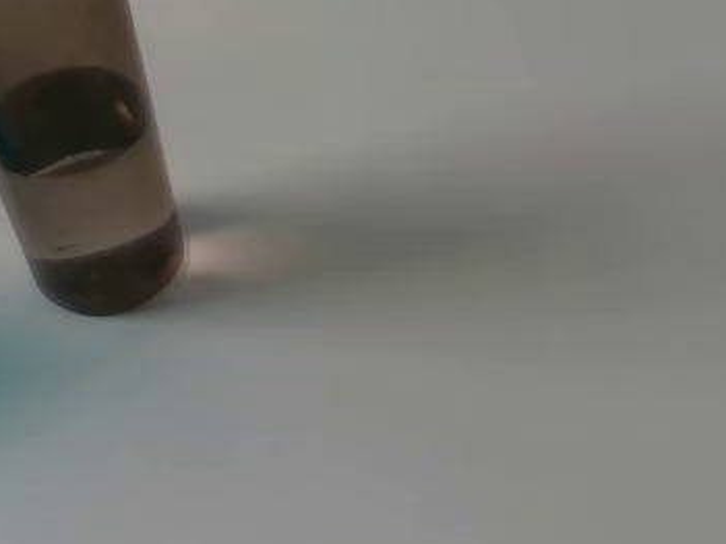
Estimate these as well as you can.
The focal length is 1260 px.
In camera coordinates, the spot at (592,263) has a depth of 49 centimeters.
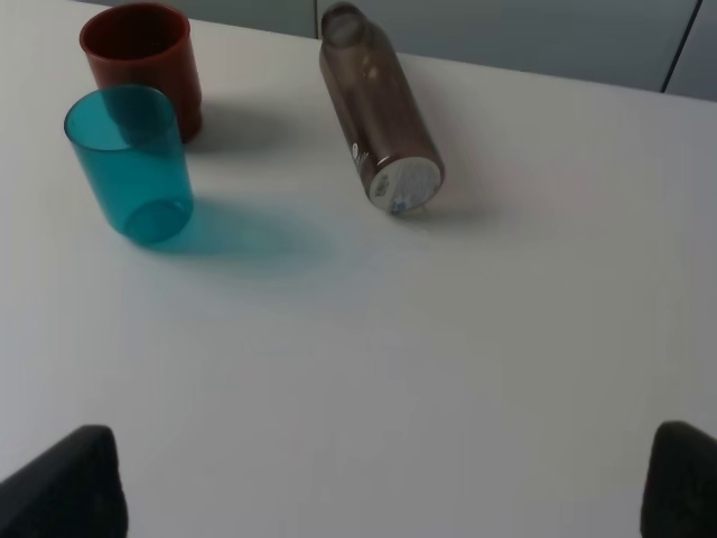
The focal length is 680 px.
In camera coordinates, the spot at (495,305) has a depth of 47 centimeters.
